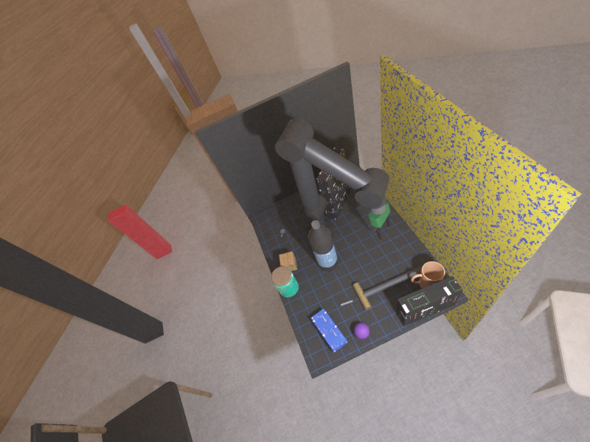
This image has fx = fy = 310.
Question: For the log: distance between the jar located at column 285, row 281 and the box located at column 329, row 330? Answer in m. Reply in plain English.
Answer: Measured in 3D, the distance from the jar located at column 285, row 281 to the box located at column 329, row 330 is 0.25 metres.

Question: Checking: how far is the mug located at column 430, row 272 from my camera right now? Answer in m. Reply in plain English.
Answer: Measured from the camera, the mug located at column 430, row 272 is 1.21 metres away.

Question: From the camera, how far is the jar located at column 285, row 281? Answer in m. Reply in plain English.
Answer: The distance from the camera to the jar located at column 285, row 281 is 1.22 metres.

Question: what is distance of the box located at column 329, row 330 to the camera
Answer in m. Reply in plain English.
Answer: The camera sees the box located at column 329, row 330 at a depth of 1.17 metres.

Question: Can you see whether the hammer located at column 383, row 286 or the spot at column 428, row 289 is farther from the camera? Reply in plain English.
Answer: Of the hammer located at column 383, row 286 and the spot at column 428, row 289, the more distant from the viewpoint is the hammer located at column 383, row 286.

Question: Camera-to-spot at column 314, row 191 range? Answer in m. Reply in plain English.
Answer: The range from the camera to the spot at column 314, row 191 is 1.18 metres.

